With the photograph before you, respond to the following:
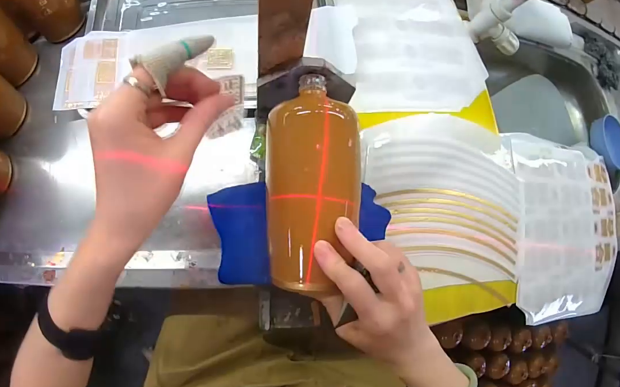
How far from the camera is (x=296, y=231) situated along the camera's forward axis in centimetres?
30.3

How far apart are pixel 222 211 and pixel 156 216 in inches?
5.47

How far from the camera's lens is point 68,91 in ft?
1.200

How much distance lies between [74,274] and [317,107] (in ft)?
0.783

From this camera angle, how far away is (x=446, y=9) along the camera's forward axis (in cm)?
49.1

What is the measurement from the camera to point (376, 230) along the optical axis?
38.1cm

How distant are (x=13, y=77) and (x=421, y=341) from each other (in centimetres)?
61.3

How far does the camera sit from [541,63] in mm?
645

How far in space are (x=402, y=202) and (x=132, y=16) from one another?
0.438m

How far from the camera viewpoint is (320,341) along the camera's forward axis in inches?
18.41

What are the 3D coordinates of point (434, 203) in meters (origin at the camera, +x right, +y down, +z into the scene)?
(0.152, 0.010, 0.413)

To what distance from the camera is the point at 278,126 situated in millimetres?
306

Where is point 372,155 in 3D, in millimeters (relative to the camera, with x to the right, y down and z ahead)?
(73, -44, 403)

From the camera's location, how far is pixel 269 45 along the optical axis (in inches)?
10.82

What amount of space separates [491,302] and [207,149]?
422 mm

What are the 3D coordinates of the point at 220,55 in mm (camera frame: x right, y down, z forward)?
(-109, -179, 421)

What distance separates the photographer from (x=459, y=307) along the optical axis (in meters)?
0.409
